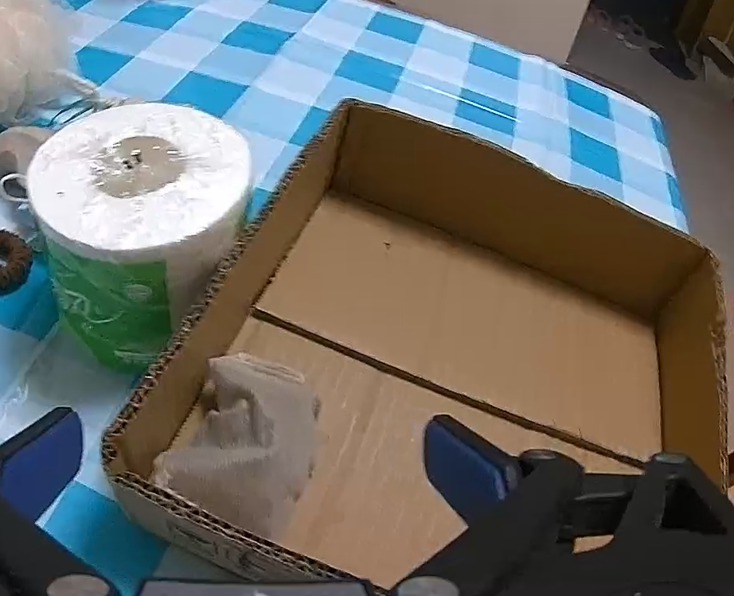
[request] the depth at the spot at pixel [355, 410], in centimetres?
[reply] 29.0 cm
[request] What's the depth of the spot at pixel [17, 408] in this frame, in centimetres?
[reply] 25.6 cm
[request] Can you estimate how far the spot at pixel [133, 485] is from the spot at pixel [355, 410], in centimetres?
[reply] 12.9 cm
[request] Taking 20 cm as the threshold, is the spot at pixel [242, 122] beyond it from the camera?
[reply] Yes
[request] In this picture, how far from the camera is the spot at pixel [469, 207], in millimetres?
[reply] 365 mm
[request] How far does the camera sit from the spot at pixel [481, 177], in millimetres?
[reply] 348 mm
